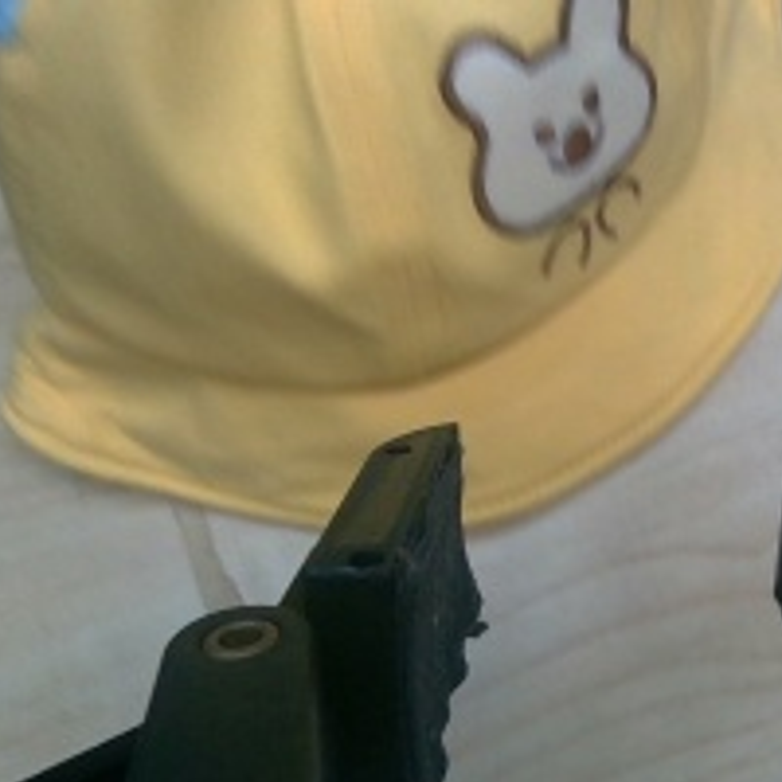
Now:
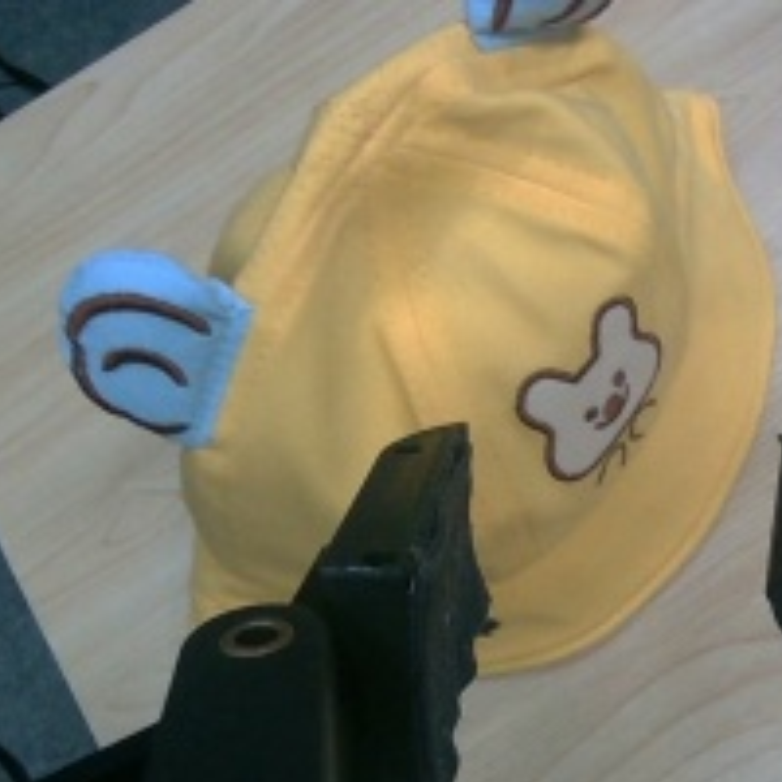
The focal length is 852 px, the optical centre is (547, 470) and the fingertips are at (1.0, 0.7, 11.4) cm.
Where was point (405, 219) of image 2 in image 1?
out of view
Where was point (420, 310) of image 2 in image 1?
out of view
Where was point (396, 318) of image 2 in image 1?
out of view
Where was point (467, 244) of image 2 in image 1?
out of view
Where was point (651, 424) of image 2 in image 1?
[631, 232]
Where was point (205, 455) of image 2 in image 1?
[7, 57]
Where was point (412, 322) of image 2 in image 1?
out of view
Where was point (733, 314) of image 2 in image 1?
[760, 168]
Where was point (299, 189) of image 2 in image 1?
out of view
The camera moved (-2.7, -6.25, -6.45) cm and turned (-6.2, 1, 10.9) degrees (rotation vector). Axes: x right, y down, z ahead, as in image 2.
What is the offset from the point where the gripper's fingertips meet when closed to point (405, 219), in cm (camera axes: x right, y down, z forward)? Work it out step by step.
Same point in image 1: out of view, so can't triangulate
Depth ≈ 19.4 cm
Right of the camera = (x − centre x) × depth / focal length = (405 − 547) × 19.4 / 852 = -3.2 cm
Down from the camera = (y − centre y) × depth / focal length = (219 − 470) × 19.4 / 852 = -5.7 cm
From the fingertips = (right, down, depth) − fingertips = (-3.2, -5.7, 19.4) − (1.0, 0.7, 11.4) = (-4.2, -6.4, 8.0) cm
If I closed now, would that point be between the fingertips? no
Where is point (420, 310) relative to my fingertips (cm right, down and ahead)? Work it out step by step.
Same point in image 1: out of view, so can't triangulate
Depth ≈ 20.0 cm
Right of the camera = (x − centre x) × depth / focal length = (420 − 547) × 20.0 / 852 = -3.0 cm
Down from the camera = (y − centre y) × depth / focal length = (310 − 470) × 20.0 / 852 = -3.8 cm
From the fingertips = (right, down, depth) − fingertips = (-3.0, -3.8, 20.0) − (1.0, 0.7, 11.4) = (-4.0, -4.5, 8.6) cm
If I closed now, would that point be between the fingertips? no
